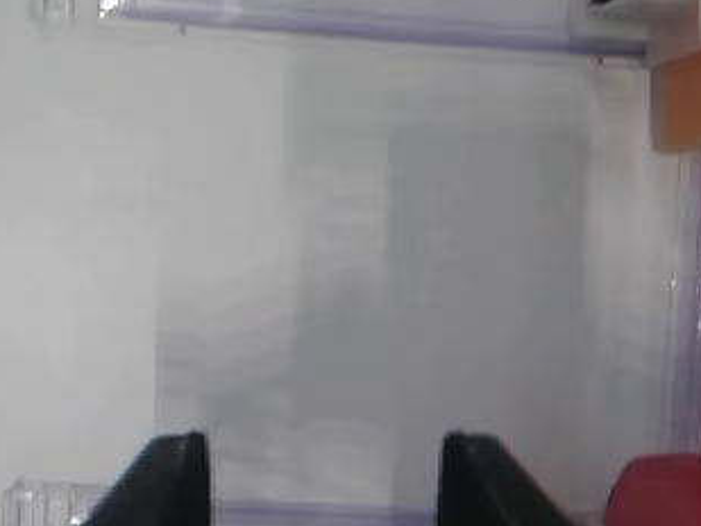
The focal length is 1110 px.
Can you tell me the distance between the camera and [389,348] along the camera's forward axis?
0.283m

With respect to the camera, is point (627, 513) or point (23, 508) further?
point (23, 508)

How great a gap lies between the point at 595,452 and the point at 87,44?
16.5 centimetres

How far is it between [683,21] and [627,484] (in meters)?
0.105

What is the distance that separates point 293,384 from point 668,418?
0.317 ft

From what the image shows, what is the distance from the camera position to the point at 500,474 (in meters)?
0.106

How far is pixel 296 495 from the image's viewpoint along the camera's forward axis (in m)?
0.283

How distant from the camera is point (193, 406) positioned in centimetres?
27.9

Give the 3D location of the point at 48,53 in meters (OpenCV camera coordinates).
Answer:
(-0.074, -0.052, 0.270)

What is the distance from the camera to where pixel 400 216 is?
28.1cm

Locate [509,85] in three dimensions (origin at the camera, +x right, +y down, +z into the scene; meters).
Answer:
(0.040, -0.045, 0.281)

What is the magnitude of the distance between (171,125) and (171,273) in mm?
37

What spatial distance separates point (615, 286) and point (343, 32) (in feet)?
0.311

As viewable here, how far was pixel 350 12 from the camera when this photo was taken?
276 mm

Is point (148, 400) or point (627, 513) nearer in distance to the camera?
point (627, 513)

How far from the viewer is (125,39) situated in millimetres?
272

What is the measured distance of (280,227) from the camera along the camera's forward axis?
27.8 centimetres

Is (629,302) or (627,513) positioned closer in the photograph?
(627,513)

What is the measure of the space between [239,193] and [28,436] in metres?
0.080

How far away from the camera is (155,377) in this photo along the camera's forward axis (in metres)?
0.278

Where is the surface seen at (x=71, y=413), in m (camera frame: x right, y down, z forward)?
(-0.069, 0.037, 0.276)
